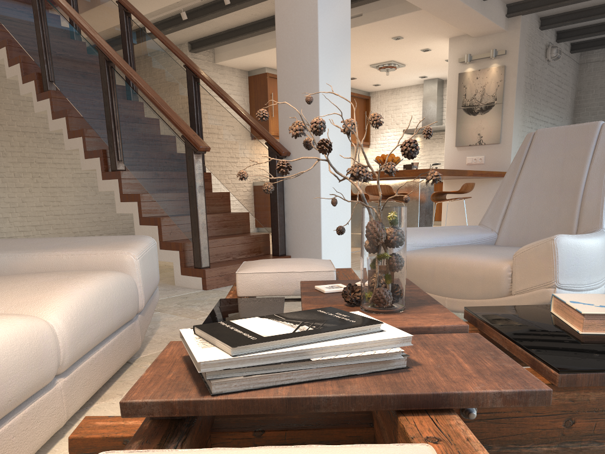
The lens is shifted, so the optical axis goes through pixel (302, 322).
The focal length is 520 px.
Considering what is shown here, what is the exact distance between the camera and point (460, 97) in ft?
24.5

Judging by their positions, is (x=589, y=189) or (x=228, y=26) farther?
(x=228, y=26)

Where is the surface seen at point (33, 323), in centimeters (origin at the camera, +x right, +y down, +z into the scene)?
(-70, 0, 135)

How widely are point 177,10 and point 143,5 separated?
2.79ft

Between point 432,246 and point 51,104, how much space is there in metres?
4.06

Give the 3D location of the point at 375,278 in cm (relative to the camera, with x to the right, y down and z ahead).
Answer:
(19, -12, 133)

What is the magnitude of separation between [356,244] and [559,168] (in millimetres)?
4166

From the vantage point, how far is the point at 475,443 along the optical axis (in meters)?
0.73

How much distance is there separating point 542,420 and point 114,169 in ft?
13.7

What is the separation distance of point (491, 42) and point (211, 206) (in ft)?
16.2

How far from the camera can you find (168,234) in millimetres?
4180

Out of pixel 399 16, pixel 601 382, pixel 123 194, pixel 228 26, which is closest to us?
pixel 601 382

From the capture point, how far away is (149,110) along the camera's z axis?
3.99 m

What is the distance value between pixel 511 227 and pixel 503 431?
1.86 m

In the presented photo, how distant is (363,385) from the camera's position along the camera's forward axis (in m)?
0.87

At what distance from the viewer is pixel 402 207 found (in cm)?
130

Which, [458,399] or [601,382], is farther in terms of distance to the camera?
[601,382]

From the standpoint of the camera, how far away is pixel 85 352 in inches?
65.8

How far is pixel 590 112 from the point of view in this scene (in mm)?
9326

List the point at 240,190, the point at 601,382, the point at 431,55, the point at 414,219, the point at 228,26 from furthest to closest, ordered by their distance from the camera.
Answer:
the point at 431,55 > the point at 228,26 > the point at 414,219 > the point at 240,190 > the point at 601,382

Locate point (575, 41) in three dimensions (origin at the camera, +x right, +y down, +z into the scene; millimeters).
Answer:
(4546, -4688, 8568)

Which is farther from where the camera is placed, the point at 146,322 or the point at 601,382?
the point at 146,322

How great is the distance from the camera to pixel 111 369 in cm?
192
